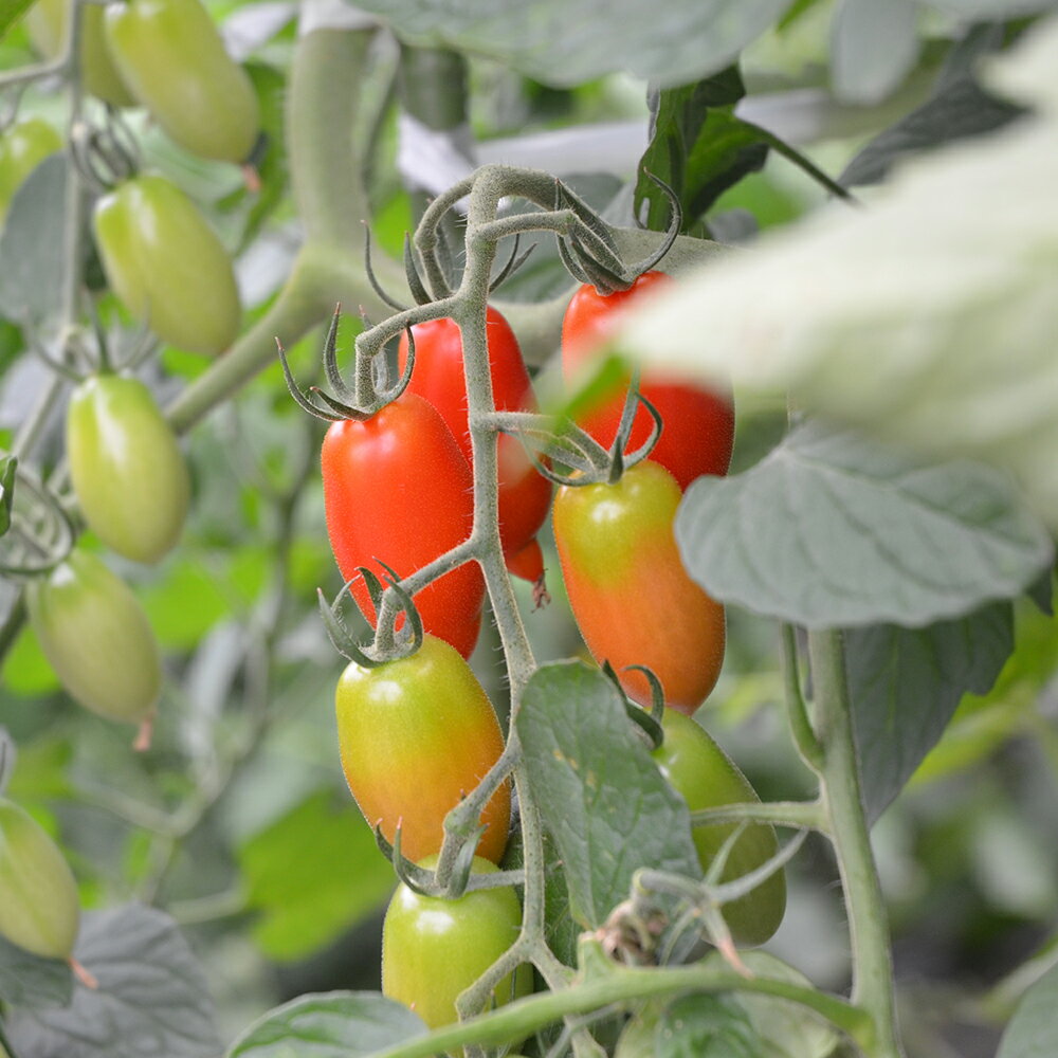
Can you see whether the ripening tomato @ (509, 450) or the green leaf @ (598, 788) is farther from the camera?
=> The ripening tomato
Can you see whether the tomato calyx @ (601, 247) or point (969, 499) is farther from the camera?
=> The tomato calyx @ (601, 247)
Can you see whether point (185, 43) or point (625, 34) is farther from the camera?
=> Point (185, 43)
